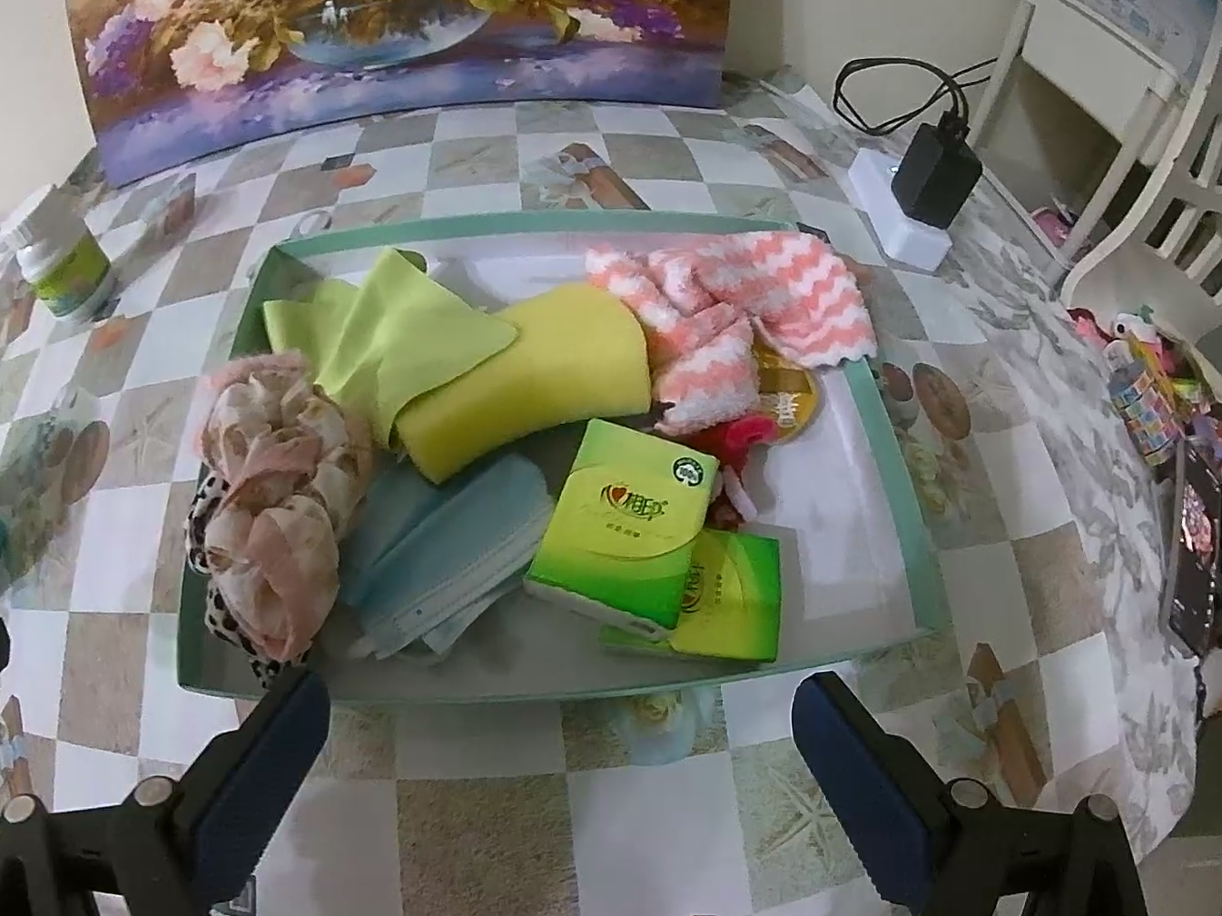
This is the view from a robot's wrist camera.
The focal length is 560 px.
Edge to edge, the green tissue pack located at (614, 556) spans 4.4 cm.
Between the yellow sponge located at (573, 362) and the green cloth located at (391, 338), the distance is 8.8 cm.
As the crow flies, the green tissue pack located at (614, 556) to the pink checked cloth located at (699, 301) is 11.6 cm.
